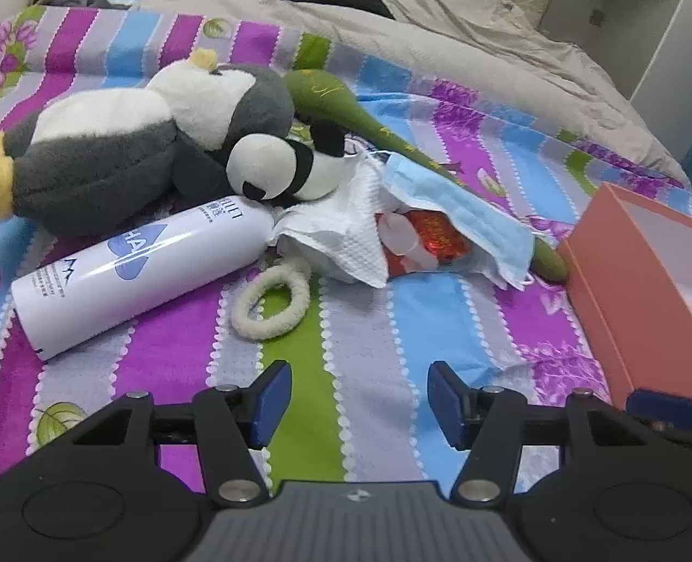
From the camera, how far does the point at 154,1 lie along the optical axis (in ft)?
1.78

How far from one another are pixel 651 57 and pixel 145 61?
2.09 m

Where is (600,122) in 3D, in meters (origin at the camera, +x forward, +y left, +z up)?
(0.757, -0.589, 0.369)

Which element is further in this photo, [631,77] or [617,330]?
[631,77]

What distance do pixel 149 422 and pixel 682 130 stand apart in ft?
8.73

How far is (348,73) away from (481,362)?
1.558ft

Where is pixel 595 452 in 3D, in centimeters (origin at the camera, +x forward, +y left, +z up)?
(6.2, -4.7, -3.3)

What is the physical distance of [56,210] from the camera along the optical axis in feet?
0.77

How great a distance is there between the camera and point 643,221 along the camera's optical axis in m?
0.40

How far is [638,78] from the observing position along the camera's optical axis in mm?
1424

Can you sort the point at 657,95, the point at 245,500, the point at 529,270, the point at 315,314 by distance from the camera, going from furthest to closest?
the point at 657,95, the point at 529,270, the point at 315,314, the point at 245,500

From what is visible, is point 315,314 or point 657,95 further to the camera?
point 657,95

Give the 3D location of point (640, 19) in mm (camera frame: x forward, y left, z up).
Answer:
(1305, -1468, 1315)

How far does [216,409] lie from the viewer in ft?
0.29

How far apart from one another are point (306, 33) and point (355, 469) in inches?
22.68

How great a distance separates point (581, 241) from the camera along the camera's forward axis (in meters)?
0.39

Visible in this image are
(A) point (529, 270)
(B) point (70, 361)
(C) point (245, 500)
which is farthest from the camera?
(A) point (529, 270)

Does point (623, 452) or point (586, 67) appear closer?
point (623, 452)

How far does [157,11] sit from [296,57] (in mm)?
266

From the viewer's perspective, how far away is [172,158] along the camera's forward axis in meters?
0.31

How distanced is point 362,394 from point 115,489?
22.3cm

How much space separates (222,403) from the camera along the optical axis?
0.09 meters

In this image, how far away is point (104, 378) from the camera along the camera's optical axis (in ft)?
0.74
